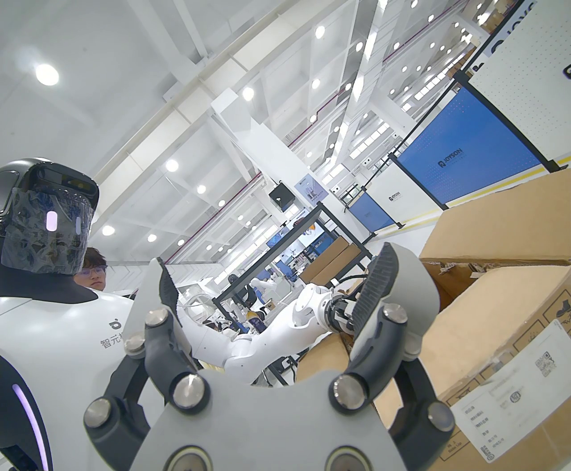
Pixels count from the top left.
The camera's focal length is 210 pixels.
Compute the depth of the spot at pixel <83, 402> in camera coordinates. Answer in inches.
Estimated at 10.7 in.
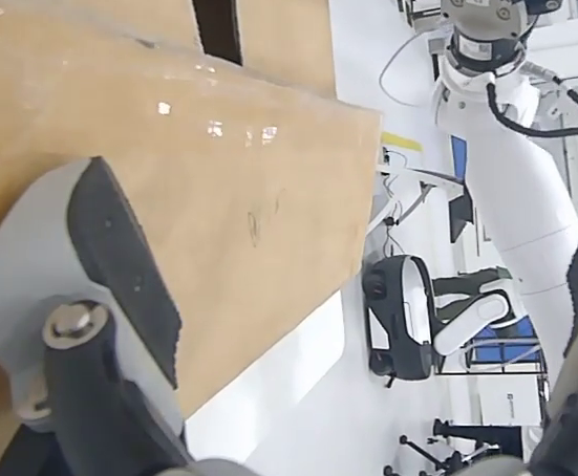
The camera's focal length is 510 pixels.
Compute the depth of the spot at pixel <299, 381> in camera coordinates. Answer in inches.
Estimated at 27.5 in.
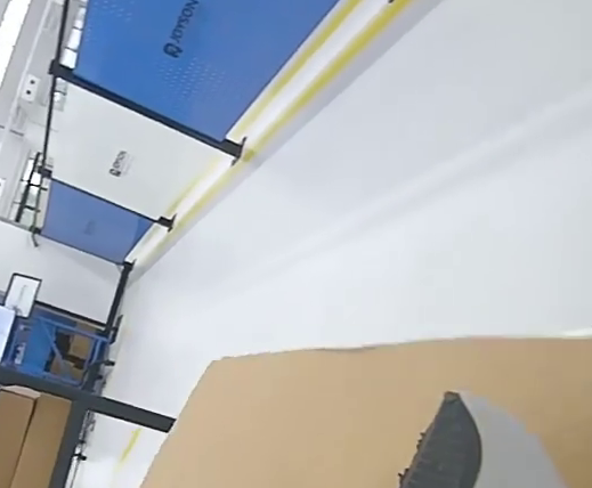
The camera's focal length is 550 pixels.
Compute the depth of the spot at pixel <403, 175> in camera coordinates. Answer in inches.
Estimated at 70.5 in.
